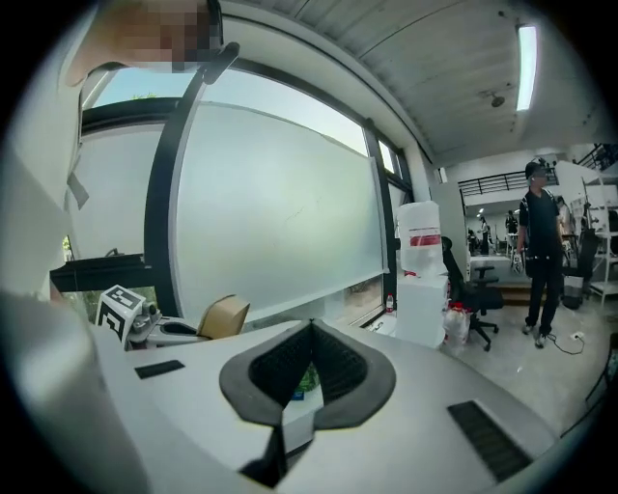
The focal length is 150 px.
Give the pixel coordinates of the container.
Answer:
(224, 315)

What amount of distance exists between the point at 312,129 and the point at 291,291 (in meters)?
1.21

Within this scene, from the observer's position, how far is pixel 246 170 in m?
0.70

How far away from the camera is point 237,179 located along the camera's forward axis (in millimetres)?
678

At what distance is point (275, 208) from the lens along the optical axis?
800 millimetres

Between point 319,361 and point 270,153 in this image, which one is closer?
point 319,361

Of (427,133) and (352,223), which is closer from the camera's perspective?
(352,223)

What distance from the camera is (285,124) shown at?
0.85m

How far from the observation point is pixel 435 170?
2655 millimetres

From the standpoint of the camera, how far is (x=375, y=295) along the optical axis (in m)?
1.46

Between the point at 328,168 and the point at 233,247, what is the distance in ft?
2.94

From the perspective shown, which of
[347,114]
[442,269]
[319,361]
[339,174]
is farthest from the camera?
[347,114]

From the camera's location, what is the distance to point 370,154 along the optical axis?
1.45 m

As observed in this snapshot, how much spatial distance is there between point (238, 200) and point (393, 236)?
1.45 metres

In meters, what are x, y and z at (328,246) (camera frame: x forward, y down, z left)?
(1.018, 0.002, -0.120)

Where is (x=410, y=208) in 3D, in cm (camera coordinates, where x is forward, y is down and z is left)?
(78.1, -23.0, -60.9)

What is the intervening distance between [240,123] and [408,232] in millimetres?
1224

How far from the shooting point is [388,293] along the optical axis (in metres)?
1.35
